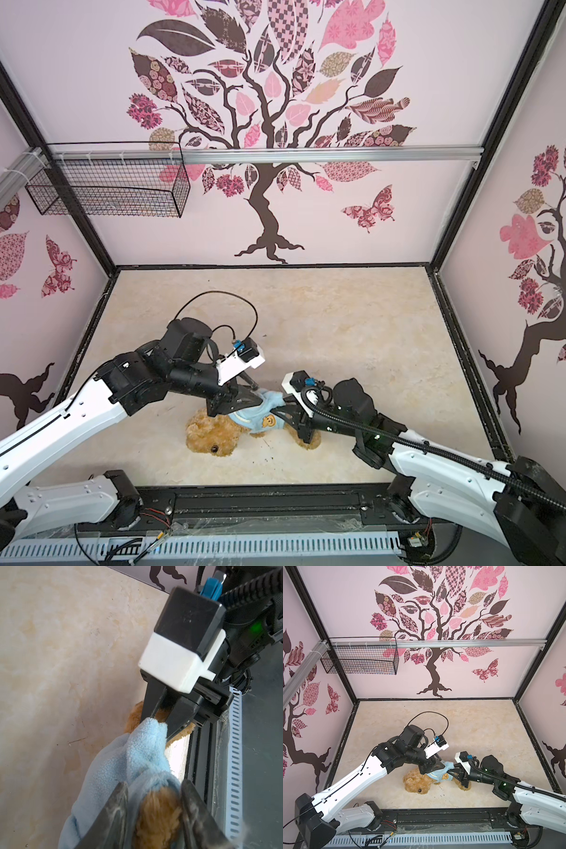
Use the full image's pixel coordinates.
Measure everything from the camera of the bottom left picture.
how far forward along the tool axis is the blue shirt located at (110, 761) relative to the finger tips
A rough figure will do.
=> roughly 4 centimetres
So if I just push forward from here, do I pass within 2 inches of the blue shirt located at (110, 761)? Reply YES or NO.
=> YES
